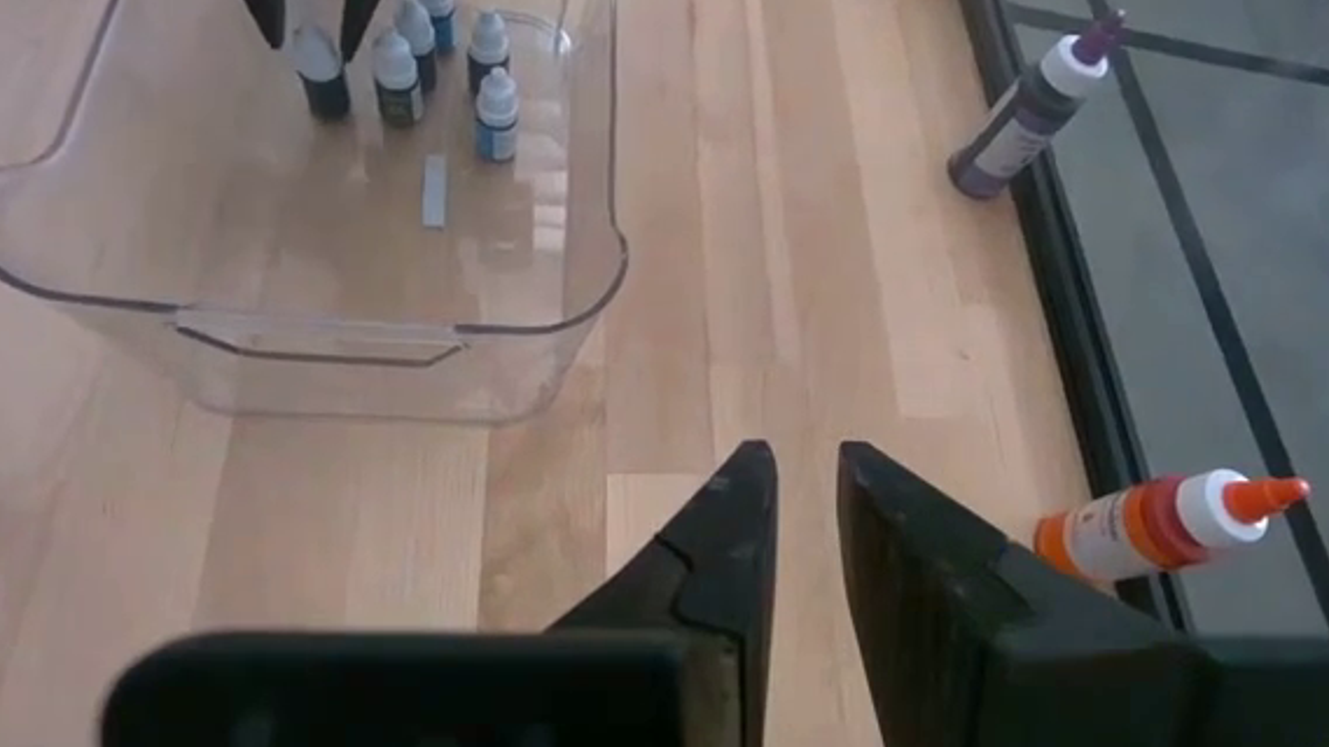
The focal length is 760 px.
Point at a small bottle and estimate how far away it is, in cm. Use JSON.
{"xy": [498, 89], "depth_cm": 32.8}
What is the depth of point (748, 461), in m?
0.095
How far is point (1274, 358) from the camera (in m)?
1.694
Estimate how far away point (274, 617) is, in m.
0.263
